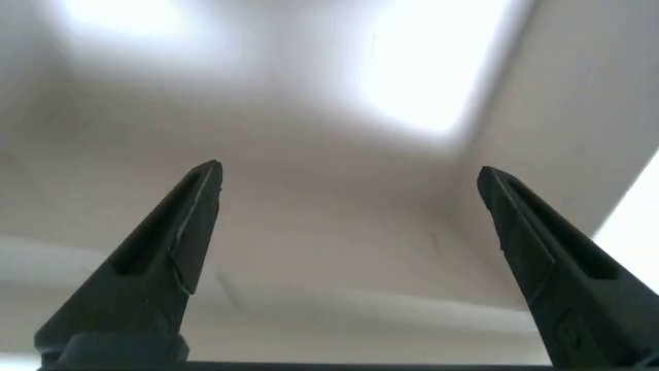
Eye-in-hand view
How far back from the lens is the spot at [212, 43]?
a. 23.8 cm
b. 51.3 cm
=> a.
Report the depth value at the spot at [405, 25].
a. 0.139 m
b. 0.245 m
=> b.
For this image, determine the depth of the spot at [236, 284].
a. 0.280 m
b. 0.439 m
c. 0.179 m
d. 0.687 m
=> c.
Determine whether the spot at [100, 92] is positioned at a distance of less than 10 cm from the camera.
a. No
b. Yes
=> a.
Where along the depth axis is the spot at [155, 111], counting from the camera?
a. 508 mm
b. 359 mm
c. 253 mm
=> c.
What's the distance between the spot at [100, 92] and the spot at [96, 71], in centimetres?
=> 1.4 cm
